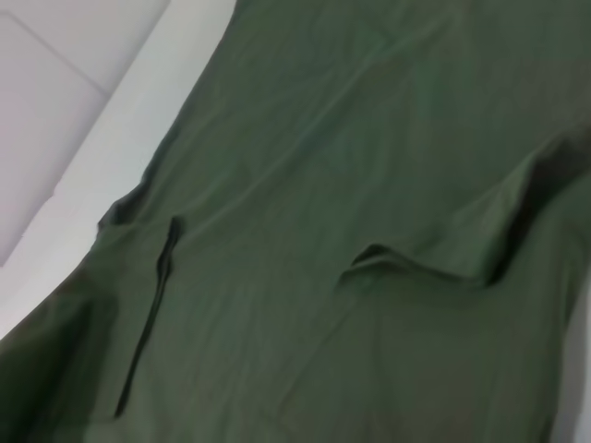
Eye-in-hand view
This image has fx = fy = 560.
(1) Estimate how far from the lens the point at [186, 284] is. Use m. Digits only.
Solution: 0.438
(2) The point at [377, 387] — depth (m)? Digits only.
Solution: 0.260
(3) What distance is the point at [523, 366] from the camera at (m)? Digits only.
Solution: 0.219
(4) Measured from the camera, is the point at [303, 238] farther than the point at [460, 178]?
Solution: Yes.
